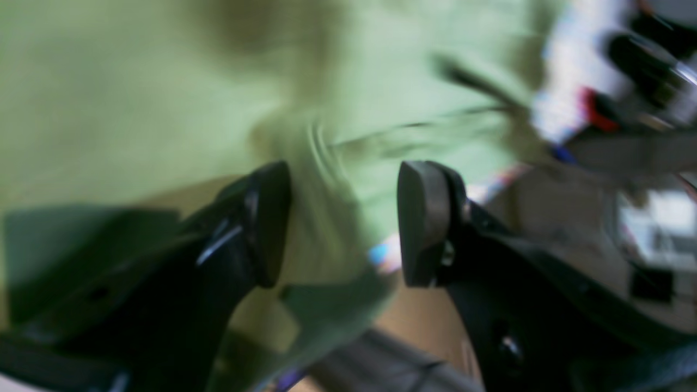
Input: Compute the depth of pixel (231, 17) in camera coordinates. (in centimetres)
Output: around 12.6 cm
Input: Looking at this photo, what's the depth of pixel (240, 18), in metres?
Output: around 0.128 m
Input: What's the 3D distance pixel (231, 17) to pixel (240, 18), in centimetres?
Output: around 0.4 cm
